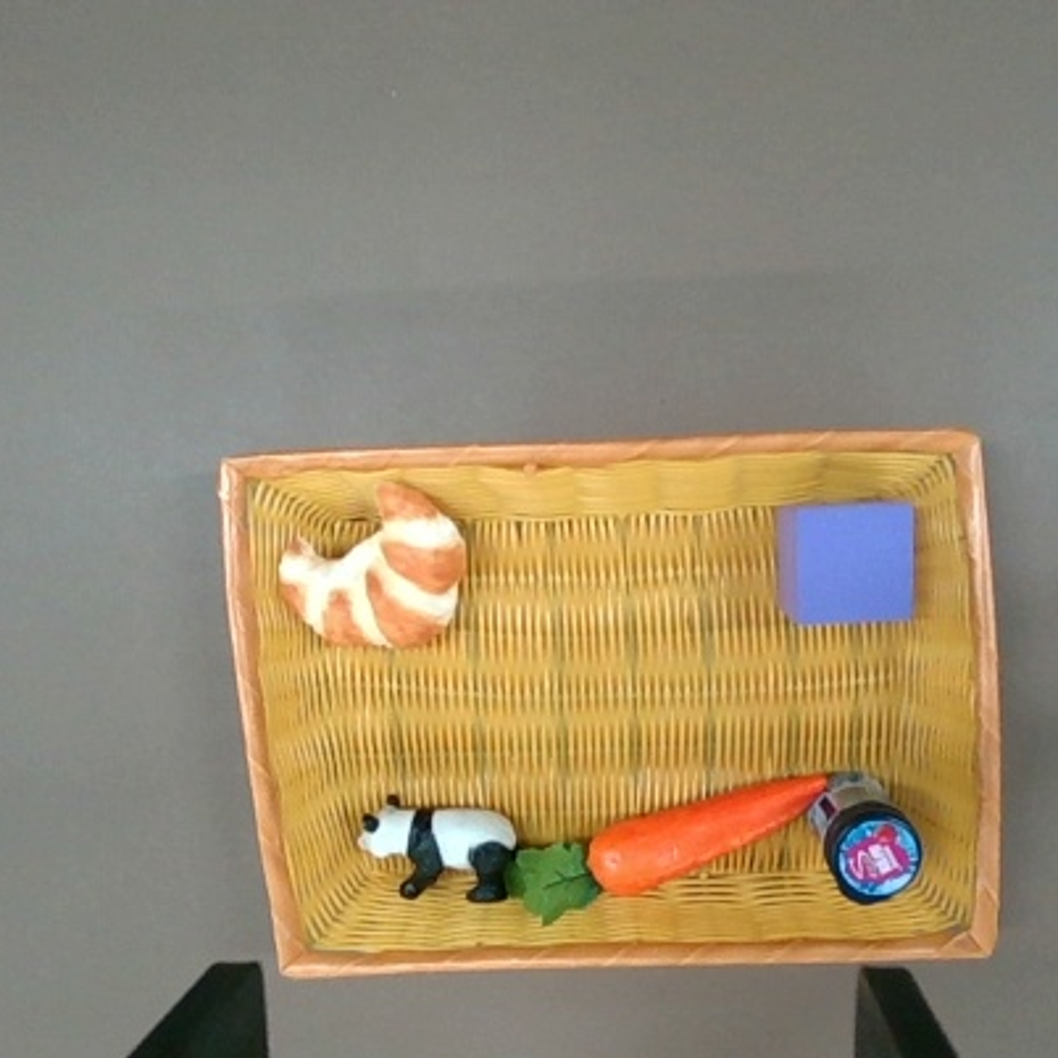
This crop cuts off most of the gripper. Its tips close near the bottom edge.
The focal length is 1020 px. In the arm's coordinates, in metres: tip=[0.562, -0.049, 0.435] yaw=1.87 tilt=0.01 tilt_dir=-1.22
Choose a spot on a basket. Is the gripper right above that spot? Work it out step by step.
Basket: at (619, 672)
Spot straight below the gripper: (617, 683)
Error right in the picture ~ 0.001 m
Error up in the picture ~ 0.006 m
Picture right, in the arm's axes = (cos(yaw), sin(yaw)) = (cos(1.87), sin(1.87)) = (-0.295, 0.956)
Picture up, in the arm's axes = (-sin(yaw), cos(yaw)) = (-0.956, -0.295)
Move = error right * picture right + error up * picture up = 0.001 * (-0.295, 0.956) + 0.006 * (-0.956, -0.295) = (-0.006, -0.001) m
New position = tip + move = (0.562, -0.049) + (-0.006, -0.001) = (0.556, -0.050) m
Distance to move = sqrt((-0.006)**2 + (-0.001)**2) = 0.006 m
Lined up (within 0.02 m)? 0.006 < 0.02, so yes
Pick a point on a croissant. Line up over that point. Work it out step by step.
Croissant: at (385, 593)
Spot straight below the gripper: (617, 683)
Error right in the picture ~ -0.121 m
Error up in the picture ~ 0.057 m
Picture right, in the arm's axes = (cos(yaw), sin(yaw)) = (cos(1.87), sin(1.87)) = (-0.295, 0.956)
Picture up, in the arm's axes = (-sin(yaw), cos(yaw)) = (-0.956, -0.295)
Move = error right * picture right + error up * picture up = -0.121 * (-0.295, 0.956) + 0.057 * (-0.956, -0.295) = (-0.019, -0.132) m
New position = tip + move = (0.562, -0.049) + (-0.019, -0.132) = (0.543, -0.181) m
Distance to move = sqrt((-0.019)**2 + (-0.132)**2) = 0.133 m
Lined up before the move (within 0.02 m)? 0.133 >= 0.02, so no
